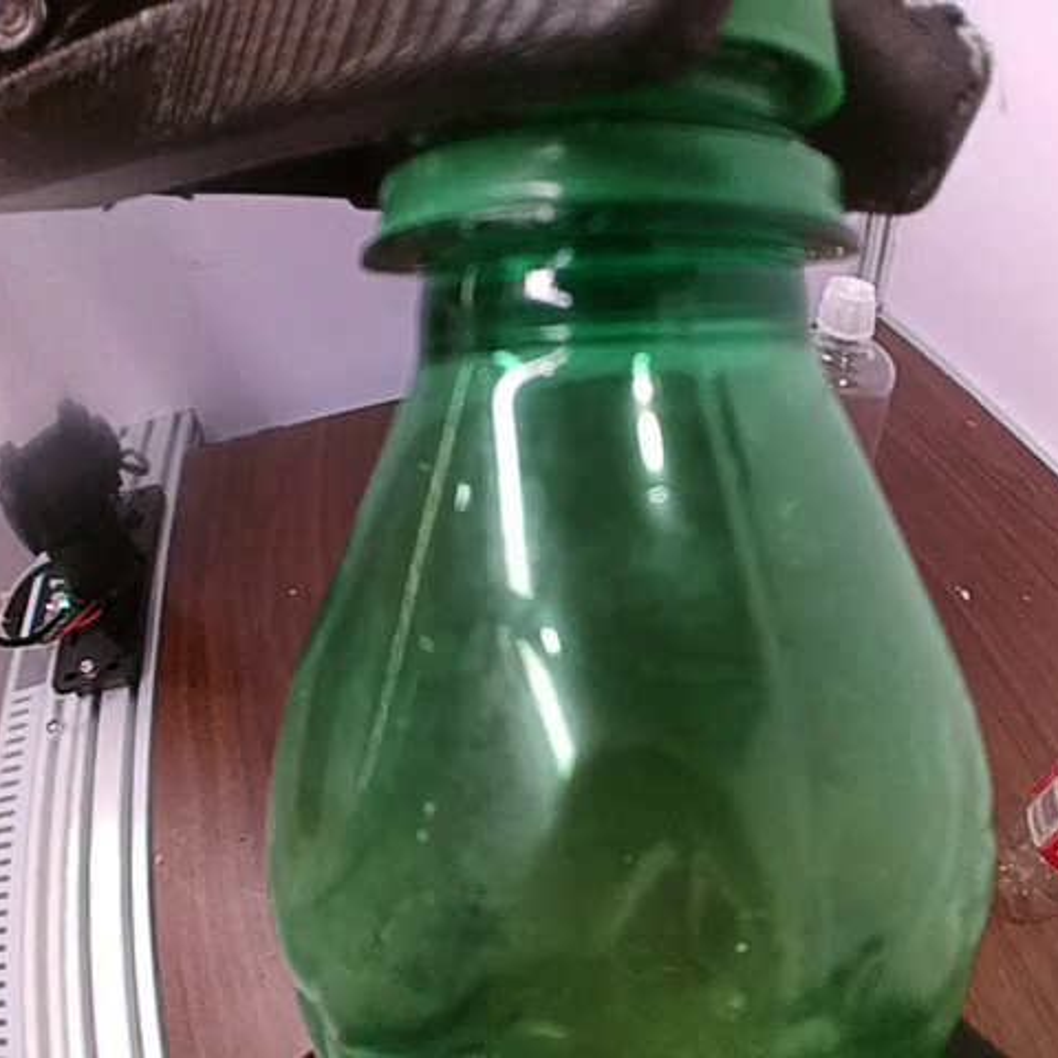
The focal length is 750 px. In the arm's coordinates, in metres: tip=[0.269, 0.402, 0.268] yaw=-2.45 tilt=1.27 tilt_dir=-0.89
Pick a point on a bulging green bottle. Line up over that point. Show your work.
Bulging green bottle: pixel (635, 787)
Going straight down, the gripper lands at: (651, 925)
Gap right in the picture: about -0.003 m
Gap up in the picture: about -0.010 m (measured in the arm's xy plane; from this camera angle, the point appears above the landing spot)
Picture right, in the arm's axes = (cos(yaw), sin(yaw)) = (cos(-2.45), sin(-2.45)) = (-0.770, -0.638)
Picture up, in the arm's axes = (-sin(yaw), cos(yaw)) = (0.638, -0.770)
Move = gap right * picture right + gap up * picture up = -0.003 * (-0.770, -0.638) + (-0.010) * (0.638, -0.770) = (-0.004, 0.010) m
Goal = tip + move = (0.269, 0.402) + (-0.004, 0.010) = (0.265, 0.412) m
Length of the move = sqrt((-0.004)^2 + 0.010^2) = 0.011 m
Lined up to begin with (within 0.02 m)? 0.011 < 0.02, so yes
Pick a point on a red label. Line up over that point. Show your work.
Red label: pixel (1056, 836)
Going straight down, the gripper lands at: (651, 925)
Gap right in the picture: about 0.175 m
Gap up in the picture: about 0.077 m
Picture right, in the arm's axes = (cos(yaw), sin(yaw)) = (cos(-2.45), sin(-2.45)) = (-0.770, -0.638)
Picture up, in the arm's axes = (-sin(yaw), cos(yaw)) = (0.638, -0.770)
Move = gap right * picture right + gap up * picture up = 0.175 * (-0.770, -0.638) + 0.077 * (0.638, -0.770) = (-0.086, -0.171) m
Goal = tip + move = (0.269, 0.402) + (-0.086, -0.171) = (0.183, 0.231) m
Length of the move = sqrt((-0.086)^2 + (-0.171)^2) = 0.191 m
Lined up to begin with (within 0.02 m)? 0.191 >= 0.02, so no
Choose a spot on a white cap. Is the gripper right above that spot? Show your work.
White cap: pixel (851, 298)
Going straight down, the gripper lands at: (651, 925)
Gap right in the picture: about 0.116 m
Gap up in the picture: about 0.336 m
Picture right, in the arm's axes = (cos(yaw), sin(yaw)) = (cos(-2.45), sin(-2.45)) = (-0.770, -0.638)
Picture up, in the arm's axes = (-sin(yaw), cos(yaw)) = (0.638, -0.770)
Move = gap right * picture right + gap up * picture up = 0.116 * (-0.770, -0.638) + 0.336 * (0.638, -0.770) = (0.125, -0.333) m
Goal = tip + move = (0.269, 0.402) + (0.125, -0.333) = (0.394, 0.069) m
Length of the move = sqrt(0.125^2 + (-0.333)^2) = 0.356 m
Lined up (within 0.02 m)? 0.356 >= 0.02, so no
